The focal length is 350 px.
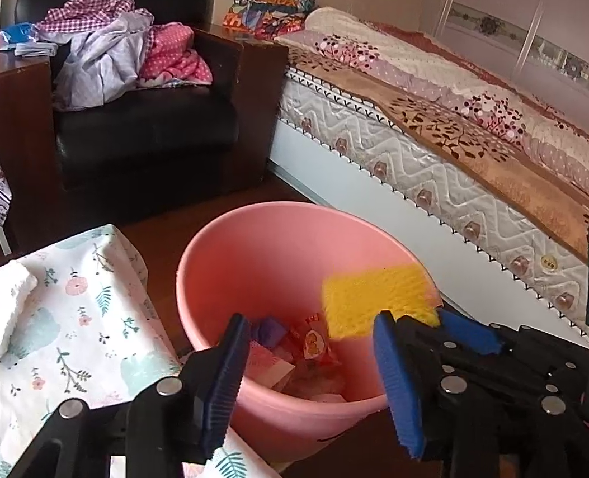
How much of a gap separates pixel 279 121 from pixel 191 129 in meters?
0.365

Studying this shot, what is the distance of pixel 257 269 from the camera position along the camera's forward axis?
1.217 feet

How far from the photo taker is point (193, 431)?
6.8cm

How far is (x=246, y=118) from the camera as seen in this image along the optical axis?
42.60 inches

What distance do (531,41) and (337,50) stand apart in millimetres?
2235

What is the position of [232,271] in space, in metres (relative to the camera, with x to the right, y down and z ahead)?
(-0.062, 0.033, 0.342)

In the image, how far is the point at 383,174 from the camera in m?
0.954

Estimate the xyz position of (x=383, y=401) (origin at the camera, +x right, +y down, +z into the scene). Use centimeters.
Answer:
(5.7, 10.6, 20.3)

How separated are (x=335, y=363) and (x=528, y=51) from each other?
306.7cm

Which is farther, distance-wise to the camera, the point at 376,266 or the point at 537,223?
the point at 537,223

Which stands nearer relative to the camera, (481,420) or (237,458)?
(481,420)

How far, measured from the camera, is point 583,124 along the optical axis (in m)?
1.982

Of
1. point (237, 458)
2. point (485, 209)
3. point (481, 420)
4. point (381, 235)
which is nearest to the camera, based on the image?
point (481, 420)

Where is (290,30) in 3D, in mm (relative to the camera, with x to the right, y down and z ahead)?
(-28, -904, 1303)

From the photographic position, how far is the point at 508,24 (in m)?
2.111

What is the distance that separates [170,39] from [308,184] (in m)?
0.703

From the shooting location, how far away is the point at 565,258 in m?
0.624

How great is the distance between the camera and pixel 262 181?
52.35 inches

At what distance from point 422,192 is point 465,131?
0.713 feet

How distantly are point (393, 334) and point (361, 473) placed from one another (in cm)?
63.9

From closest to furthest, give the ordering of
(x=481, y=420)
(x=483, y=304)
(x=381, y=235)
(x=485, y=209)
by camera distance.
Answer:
(x=481, y=420)
(x=381, y=235)
(x=485, y=209)
(x=483, y=304)

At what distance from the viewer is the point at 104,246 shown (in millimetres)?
290

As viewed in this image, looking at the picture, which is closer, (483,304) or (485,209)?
(485,209)
